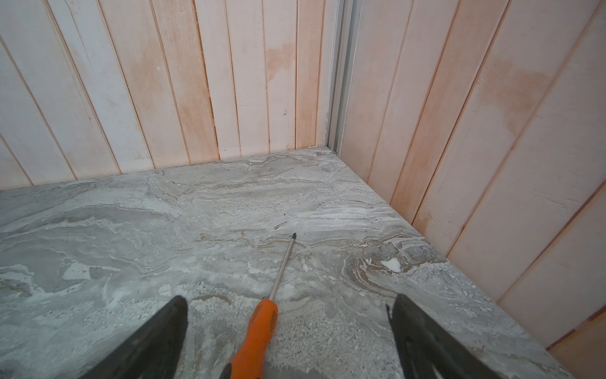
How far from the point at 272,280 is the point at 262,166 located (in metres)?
0.246

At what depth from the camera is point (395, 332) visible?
92 mm

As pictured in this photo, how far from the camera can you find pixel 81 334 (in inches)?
7.38

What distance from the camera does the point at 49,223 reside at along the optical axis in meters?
0.297

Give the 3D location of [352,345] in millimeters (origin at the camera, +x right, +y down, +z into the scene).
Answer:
(57, 131, 185)

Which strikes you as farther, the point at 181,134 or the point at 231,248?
the point at 181,134

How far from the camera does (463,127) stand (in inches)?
10.99

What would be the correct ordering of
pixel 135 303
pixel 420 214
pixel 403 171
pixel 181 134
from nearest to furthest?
pixel 135 303 → pixel 420 214 → pixel 403 171 → pixel 181 134

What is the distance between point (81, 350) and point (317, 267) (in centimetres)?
22.3

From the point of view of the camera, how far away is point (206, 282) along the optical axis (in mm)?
230

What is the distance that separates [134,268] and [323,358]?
0.219 m

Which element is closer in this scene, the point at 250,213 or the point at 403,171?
the point at 250,213

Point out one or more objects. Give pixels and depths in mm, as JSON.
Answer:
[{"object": "walls", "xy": [157, 82], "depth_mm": 397}, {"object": "screwdriver", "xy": [262, 321], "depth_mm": 179}]

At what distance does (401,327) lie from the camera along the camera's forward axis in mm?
86

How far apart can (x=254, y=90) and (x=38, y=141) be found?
15.81 inches

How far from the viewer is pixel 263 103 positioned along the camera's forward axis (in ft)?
1.553

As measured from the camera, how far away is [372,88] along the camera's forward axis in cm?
41.8

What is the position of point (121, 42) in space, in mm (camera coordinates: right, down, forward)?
(-280, -226, 357)
